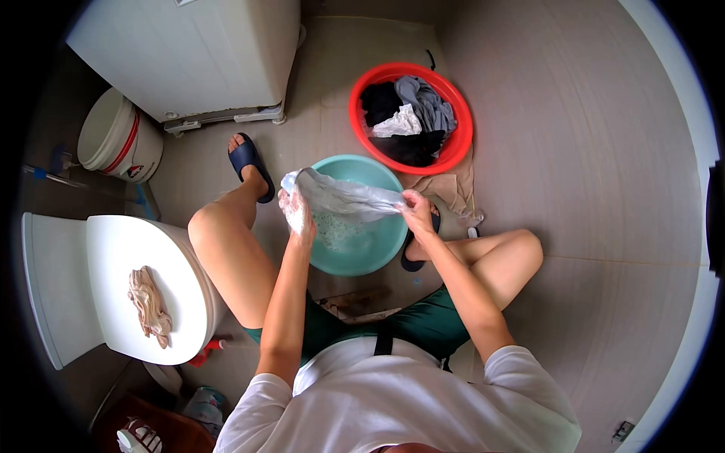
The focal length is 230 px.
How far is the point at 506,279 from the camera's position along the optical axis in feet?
1.300

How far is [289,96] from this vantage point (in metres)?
0.796

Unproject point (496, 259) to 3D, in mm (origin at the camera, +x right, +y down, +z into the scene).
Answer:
(266, 84, 437)

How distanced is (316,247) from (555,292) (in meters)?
0.765

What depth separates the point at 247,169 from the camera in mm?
650

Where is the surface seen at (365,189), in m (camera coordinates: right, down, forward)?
(-0.013, -0.069, 0.522)

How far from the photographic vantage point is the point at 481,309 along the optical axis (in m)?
0.368

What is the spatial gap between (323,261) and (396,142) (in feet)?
1.489

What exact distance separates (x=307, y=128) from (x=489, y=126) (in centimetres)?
68.8

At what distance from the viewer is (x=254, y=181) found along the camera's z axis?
63.8 centimetres

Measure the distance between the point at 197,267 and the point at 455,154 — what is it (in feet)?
2.780

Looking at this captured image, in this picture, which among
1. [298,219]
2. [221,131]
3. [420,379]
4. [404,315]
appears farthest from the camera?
[221,131]

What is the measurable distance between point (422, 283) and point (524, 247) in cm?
52.2

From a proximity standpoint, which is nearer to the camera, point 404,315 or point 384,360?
point 384,360

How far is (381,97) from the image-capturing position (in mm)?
732

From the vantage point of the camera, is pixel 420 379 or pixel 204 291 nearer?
pixel 420 379

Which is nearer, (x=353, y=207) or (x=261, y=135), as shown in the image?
(x=353, y=207)

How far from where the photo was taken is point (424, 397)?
0.738ft

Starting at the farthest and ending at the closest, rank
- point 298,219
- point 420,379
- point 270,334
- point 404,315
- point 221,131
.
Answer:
point 221,131
point 404,315
point 298,219
point 270,334
point 420,379

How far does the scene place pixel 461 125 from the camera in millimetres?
794

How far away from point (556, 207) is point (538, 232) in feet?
0.353

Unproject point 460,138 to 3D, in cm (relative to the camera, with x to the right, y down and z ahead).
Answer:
(33.3, -30.4, 78.8)

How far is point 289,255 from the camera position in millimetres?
389
